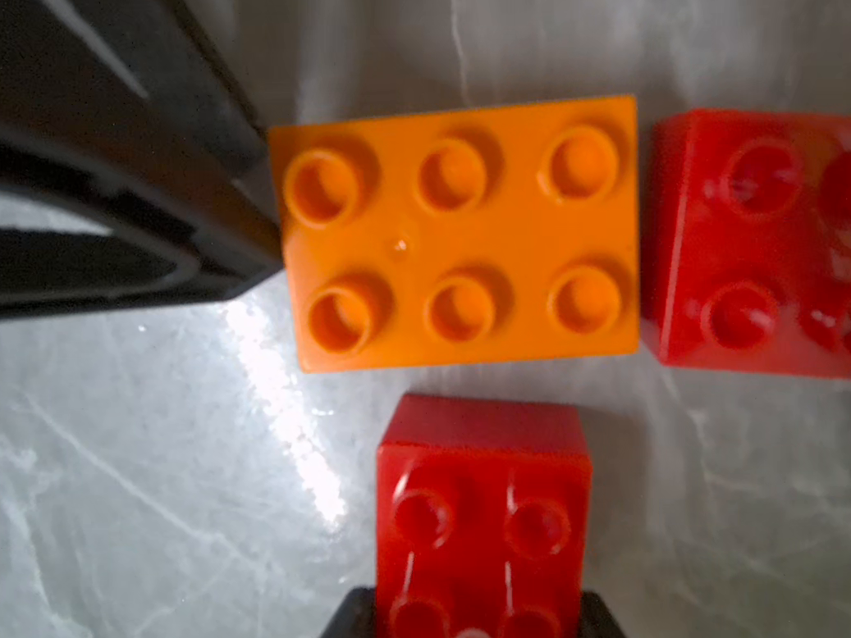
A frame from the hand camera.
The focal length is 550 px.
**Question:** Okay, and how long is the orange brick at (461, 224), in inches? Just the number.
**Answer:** 1.8

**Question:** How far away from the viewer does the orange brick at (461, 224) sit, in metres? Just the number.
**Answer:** 0.073

